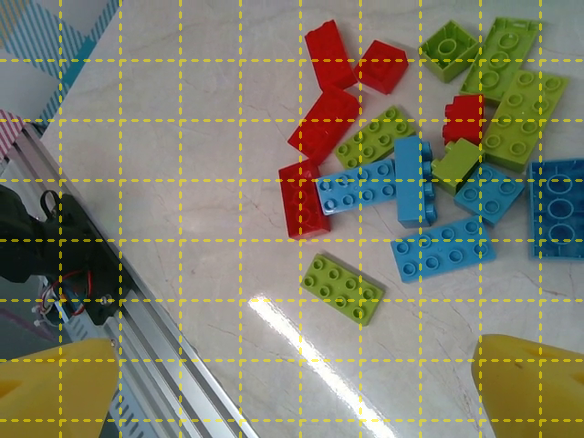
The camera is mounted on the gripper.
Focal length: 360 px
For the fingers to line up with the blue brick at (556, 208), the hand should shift 0.168 m right.
